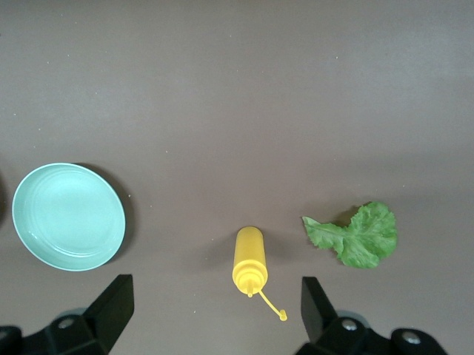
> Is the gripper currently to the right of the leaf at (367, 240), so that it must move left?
No.
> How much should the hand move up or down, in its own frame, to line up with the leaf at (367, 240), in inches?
3.4 inches down.
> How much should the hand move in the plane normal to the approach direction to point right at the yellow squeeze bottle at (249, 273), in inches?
1.0 inches right, 3.3 inches down.
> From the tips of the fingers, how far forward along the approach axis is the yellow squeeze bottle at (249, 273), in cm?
19.5 centimeters.
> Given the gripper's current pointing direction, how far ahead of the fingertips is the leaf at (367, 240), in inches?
12.8 inches.
